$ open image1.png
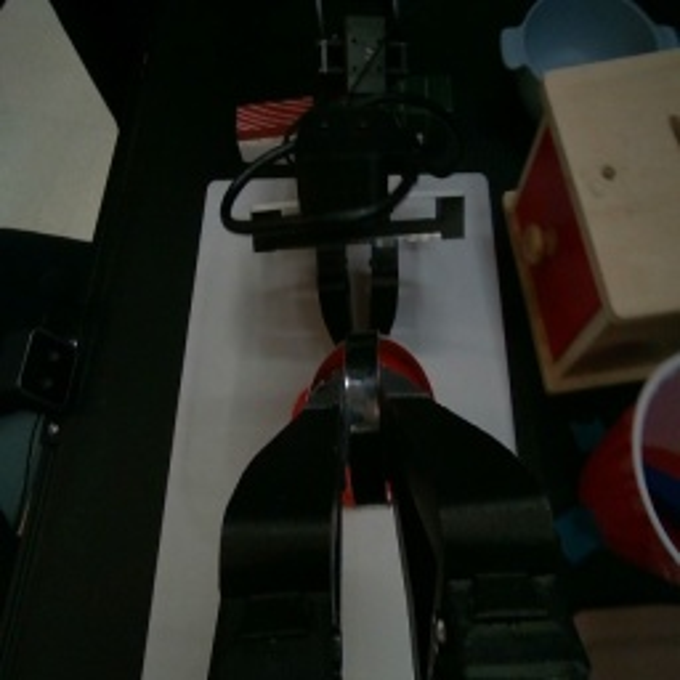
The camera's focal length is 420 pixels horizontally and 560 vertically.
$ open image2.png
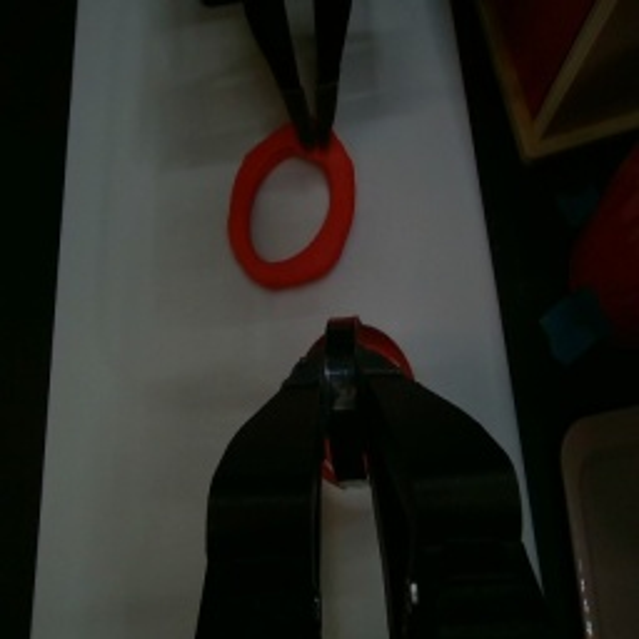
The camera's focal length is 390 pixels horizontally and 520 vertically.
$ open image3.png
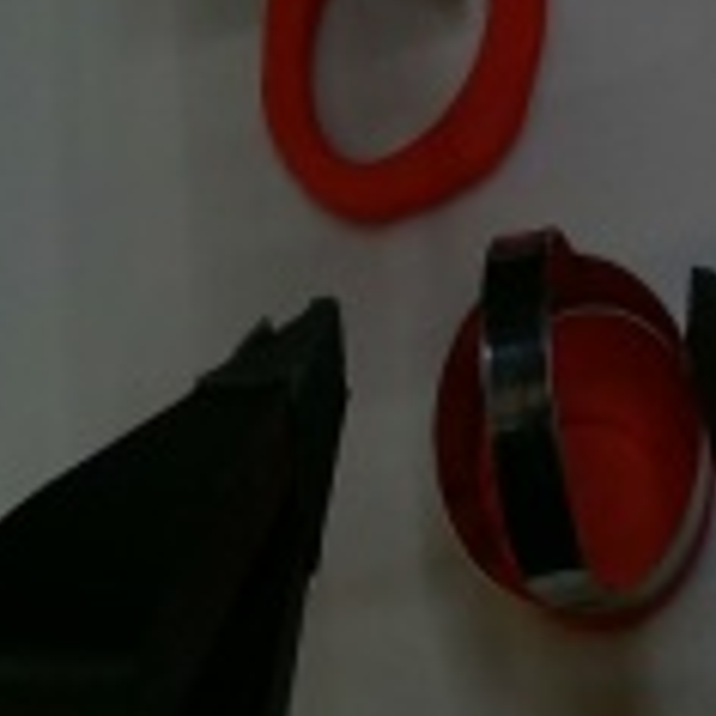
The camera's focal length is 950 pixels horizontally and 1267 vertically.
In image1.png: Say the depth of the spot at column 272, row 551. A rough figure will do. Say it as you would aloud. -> Three inches.
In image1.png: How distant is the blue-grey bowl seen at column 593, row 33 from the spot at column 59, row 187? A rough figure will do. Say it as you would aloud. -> Fifty-seven inches.
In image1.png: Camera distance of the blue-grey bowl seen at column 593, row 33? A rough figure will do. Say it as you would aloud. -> Fifteen inches.
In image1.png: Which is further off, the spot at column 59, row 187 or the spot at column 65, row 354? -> The spot at column 59, row 187.
